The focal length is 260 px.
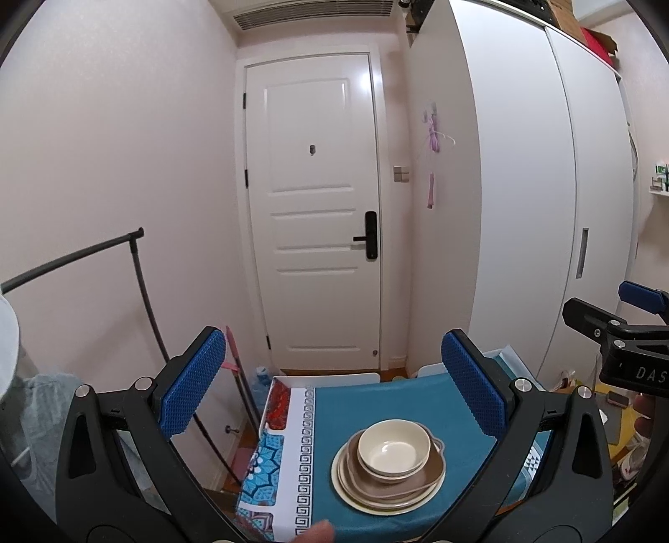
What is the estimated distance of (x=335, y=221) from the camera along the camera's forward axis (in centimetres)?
144.0

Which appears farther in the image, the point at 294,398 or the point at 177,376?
the point at 294,398

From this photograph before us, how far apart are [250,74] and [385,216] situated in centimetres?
121.7

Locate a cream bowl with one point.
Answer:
(393,449)

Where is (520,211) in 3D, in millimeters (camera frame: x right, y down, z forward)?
(561, -163, 620)

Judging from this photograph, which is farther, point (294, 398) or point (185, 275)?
point (185, 275)

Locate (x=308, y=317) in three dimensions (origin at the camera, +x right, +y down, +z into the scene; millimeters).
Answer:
(-167, 330, 1597)

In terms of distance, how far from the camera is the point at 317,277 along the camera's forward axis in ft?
5.008

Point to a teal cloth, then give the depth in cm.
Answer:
(376,400), 60.4 cm

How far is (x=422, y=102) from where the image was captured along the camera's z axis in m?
0.962

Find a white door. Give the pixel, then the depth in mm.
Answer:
[313,216], 1436 mm

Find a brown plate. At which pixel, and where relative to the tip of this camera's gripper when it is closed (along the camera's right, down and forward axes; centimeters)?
(422, 475), offset (16.8, 37.0, 21.7)

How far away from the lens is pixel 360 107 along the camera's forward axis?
125.2cm

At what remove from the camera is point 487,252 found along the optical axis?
2.176 ft

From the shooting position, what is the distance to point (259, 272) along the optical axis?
5.020ft

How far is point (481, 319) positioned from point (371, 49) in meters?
1.540

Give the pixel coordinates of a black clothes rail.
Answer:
[137,267]

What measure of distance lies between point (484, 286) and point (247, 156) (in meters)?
1.365

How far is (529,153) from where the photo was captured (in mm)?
564

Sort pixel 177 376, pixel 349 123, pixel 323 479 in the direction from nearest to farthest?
pixel 177 376 < pixel 323 479 < pixel 349 123

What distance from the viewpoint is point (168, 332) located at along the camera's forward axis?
2.419 ft

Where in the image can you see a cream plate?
(347, 487)

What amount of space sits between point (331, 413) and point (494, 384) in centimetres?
60.5
